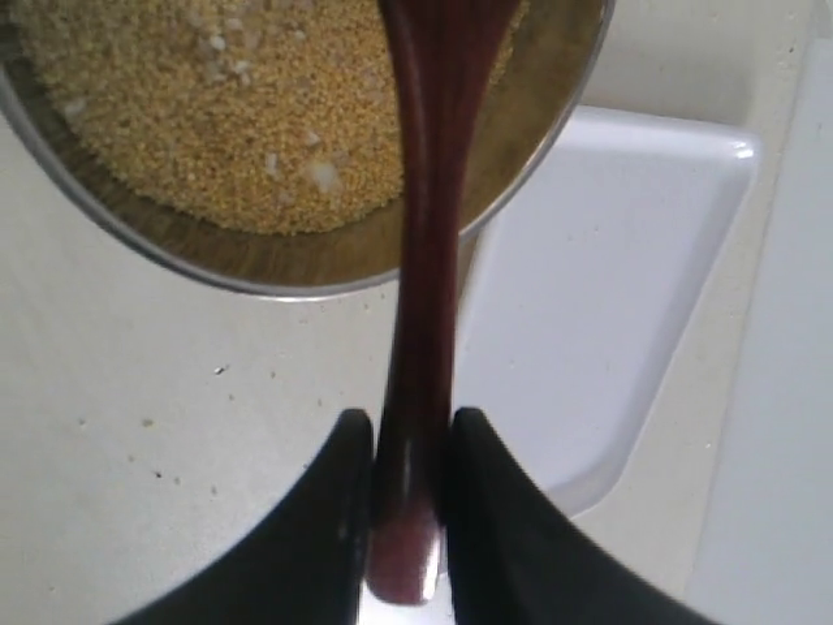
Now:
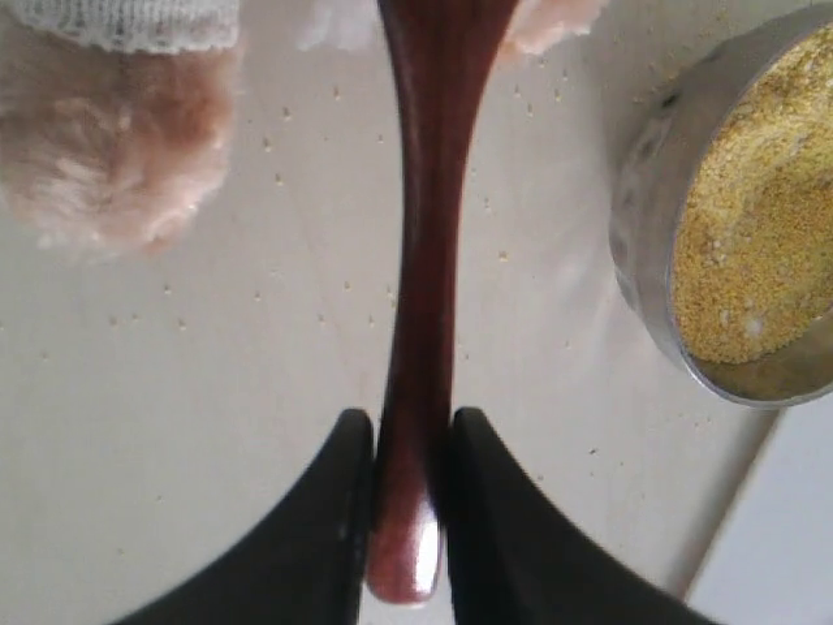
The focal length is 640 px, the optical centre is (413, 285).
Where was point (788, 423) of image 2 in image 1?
[488, 282]
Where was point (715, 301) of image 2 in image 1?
[250, 142]
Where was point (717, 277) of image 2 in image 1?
[246, 102]
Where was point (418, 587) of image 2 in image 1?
moved
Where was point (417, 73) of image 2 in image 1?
moved
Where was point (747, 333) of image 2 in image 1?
[324, 187]
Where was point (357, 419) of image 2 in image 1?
on the gripper
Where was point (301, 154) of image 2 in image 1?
out of view
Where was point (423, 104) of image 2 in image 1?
moved
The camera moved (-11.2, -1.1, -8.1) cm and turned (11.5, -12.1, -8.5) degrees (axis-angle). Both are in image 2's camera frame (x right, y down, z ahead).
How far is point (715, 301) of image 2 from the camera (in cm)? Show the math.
Match in image 1: (250, 142)
Lens distortion: small
With the camera's turn undone = (250, 142) rotated by (-11.5, 12.1, 8.5) degrees = (403, 263)
Shift in x = 403 - 715 = -312 px
Pixels from centre = 403 - 413 = -10 px
Depth = (focal length * move right - pixels from centre * move ahead) / shift = (640 * (-11.2) - (-10) * (-8.1)) / (-312) = (-7168 - 81) / (-312) = -7249 / (-312) = 23.2 cm
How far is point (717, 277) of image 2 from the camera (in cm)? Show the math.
Match in image 1: (246, 102)
Lens distortion: small
With the camera's turn undone = (246, 102) rotated by (-11.5, 12.1, 8.5) degrees = (406, 227)
Shift in x = 406 - 717 = -311 px
Pixels from centre = 406 - 413 = -7 px
Depth = (focal length * move right - pixels from centre * move ahead) / shift = (640 * (-11.2) - (-7) * (-8.1)) / (-311) = (-7168 - 56.7) / (-311) = -7224.7 / (-311) = 23.2 cm
